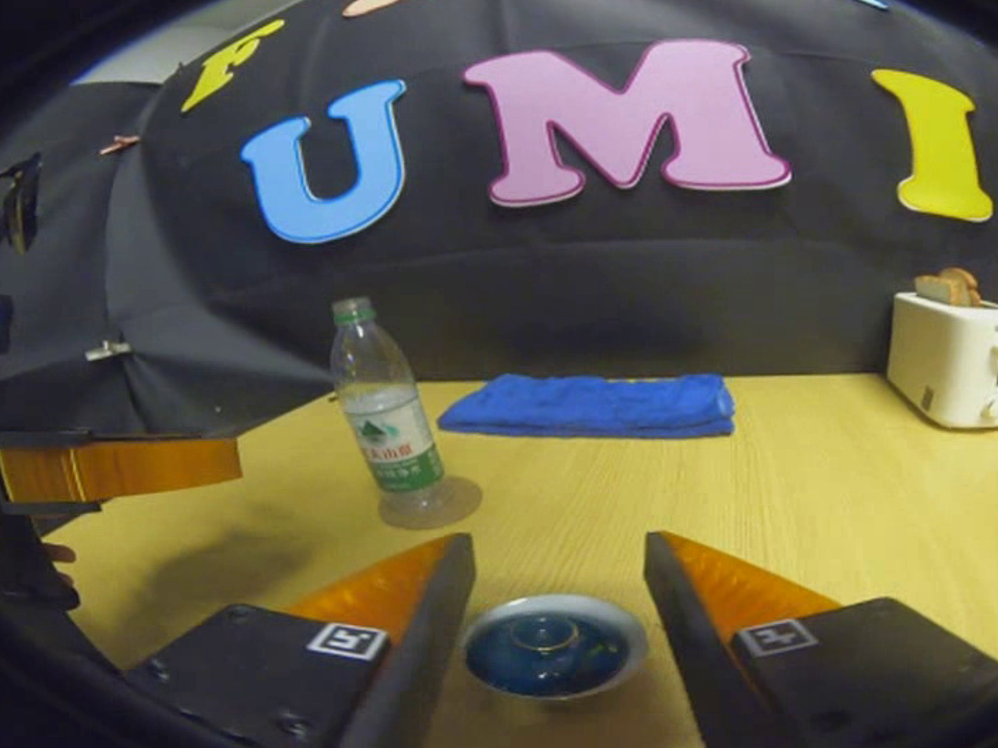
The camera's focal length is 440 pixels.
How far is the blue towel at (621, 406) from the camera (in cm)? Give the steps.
Real span ≈ 36.3 cm
Edges: (452, 406), (734, 406)
Span in the image = 734 - 452 = 282 px
Depth = focal length × real span / span in the image = 440 × 36.3 / 282 = 56.6 cm
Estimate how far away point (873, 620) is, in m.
0.065
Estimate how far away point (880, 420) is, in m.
0.438
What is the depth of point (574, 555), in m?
0.303
